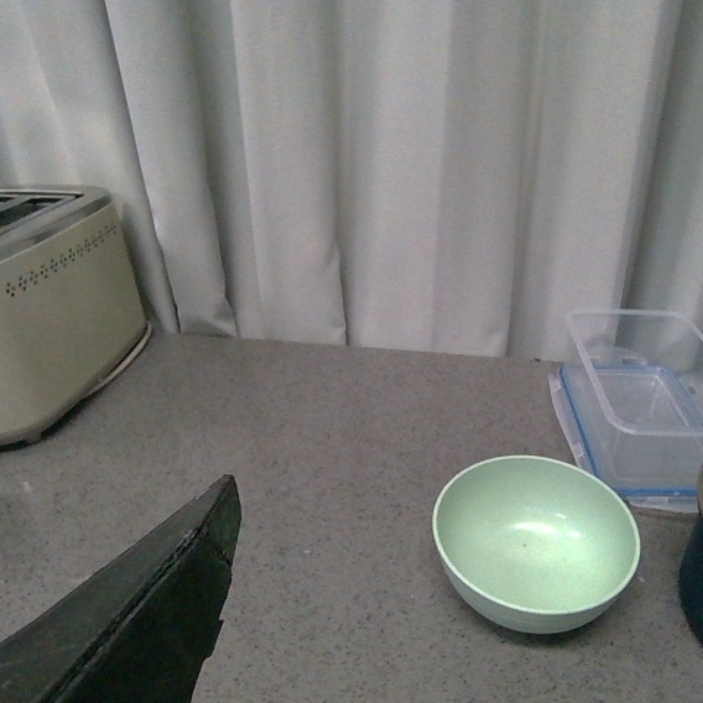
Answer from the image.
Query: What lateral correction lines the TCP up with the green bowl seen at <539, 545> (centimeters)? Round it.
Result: My estimate is 8 centimeters right.
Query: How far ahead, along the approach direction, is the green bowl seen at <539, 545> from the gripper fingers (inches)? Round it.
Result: The green bowl seen at <539, 545>: 9 inches.
